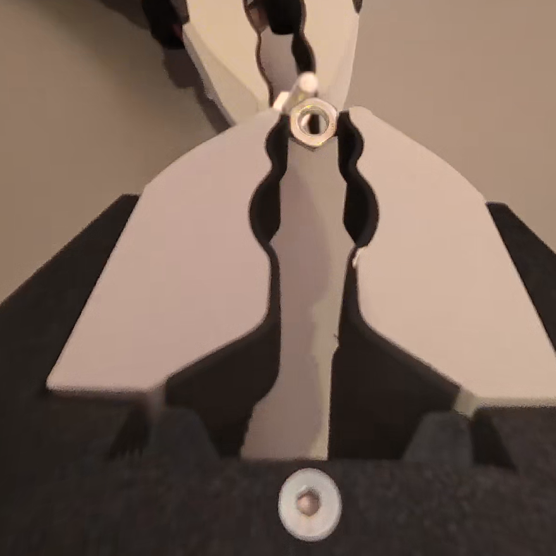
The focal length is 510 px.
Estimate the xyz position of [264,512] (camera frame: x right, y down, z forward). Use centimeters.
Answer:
(-0.1, 2.1, 5.6)

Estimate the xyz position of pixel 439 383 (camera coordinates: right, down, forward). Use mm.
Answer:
(21, 12, 68)

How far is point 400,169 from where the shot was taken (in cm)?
9.9

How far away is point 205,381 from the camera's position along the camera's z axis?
2.82 inches

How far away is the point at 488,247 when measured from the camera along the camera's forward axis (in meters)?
0.08

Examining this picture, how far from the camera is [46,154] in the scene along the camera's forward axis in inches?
11.65

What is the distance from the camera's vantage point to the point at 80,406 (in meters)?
0.07

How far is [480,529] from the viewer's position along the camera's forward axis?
2.12 inches

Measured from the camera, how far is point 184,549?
0.178ft

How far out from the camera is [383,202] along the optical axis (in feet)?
0.30

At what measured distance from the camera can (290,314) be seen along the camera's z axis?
295 mm

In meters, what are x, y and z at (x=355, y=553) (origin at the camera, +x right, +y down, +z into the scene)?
(0.007, 0.023, 0.053)
